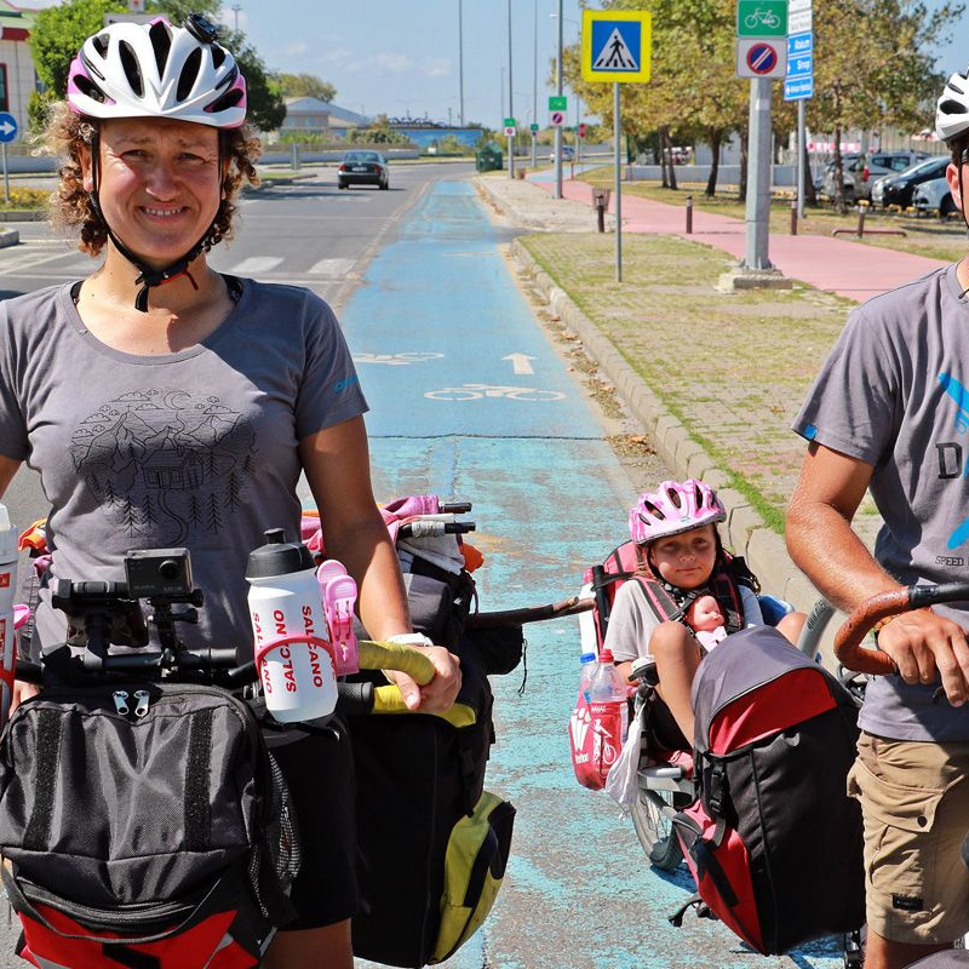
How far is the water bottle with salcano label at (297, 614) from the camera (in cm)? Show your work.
Opposite edges: (269, 531), (306, 722)
Real span: about 26.6 cm
Span in pixels = sqrt((306 - 269)^2 + (722 - 531)^2) = 195 px
Focal length: about 1600 px
Distance = focal length * real span / span in pixels = 1600 * 26.6 / 195 = 218.3 cm
